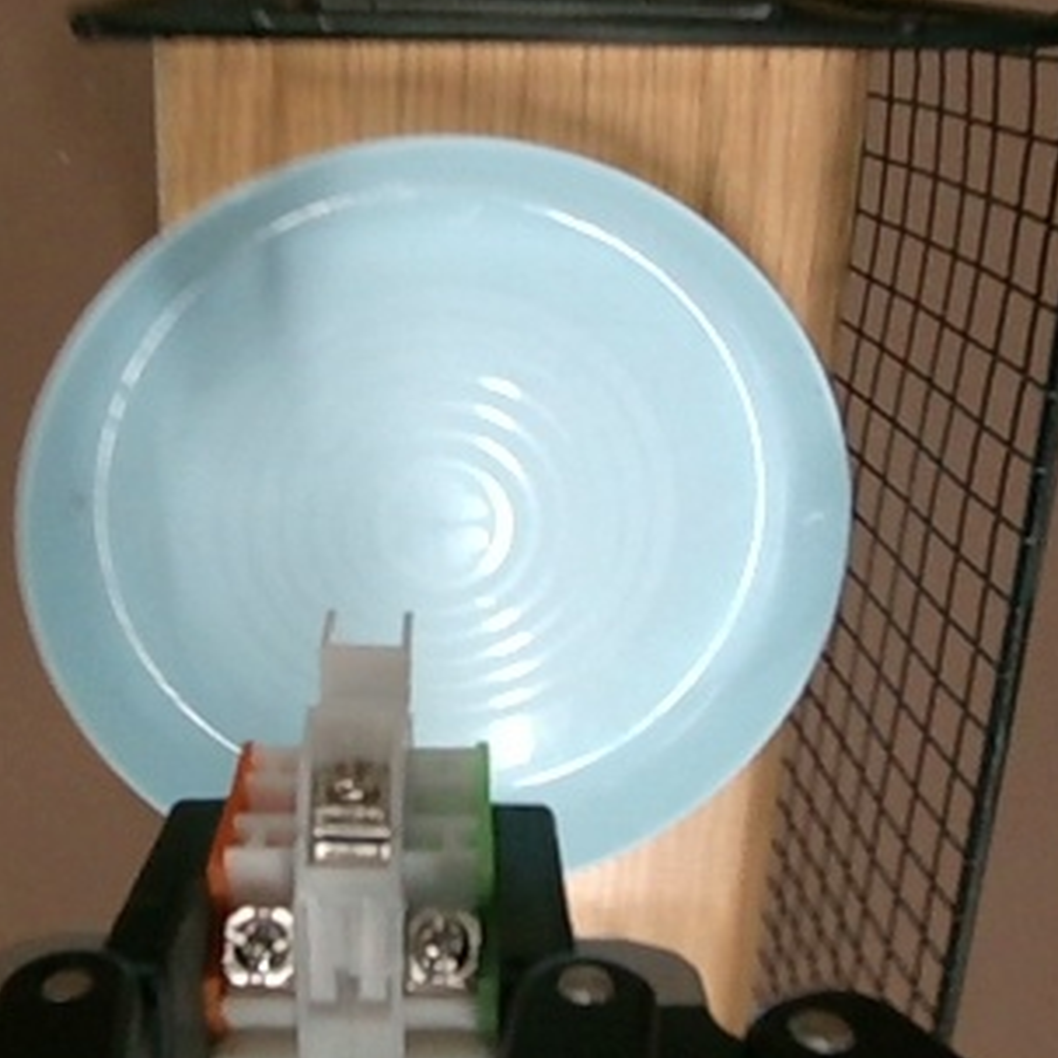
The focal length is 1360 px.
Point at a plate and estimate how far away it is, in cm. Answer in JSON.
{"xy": [459, 389], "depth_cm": 30.6}
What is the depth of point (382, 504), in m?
0.314
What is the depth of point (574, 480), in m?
0.315
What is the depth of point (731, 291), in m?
0.290
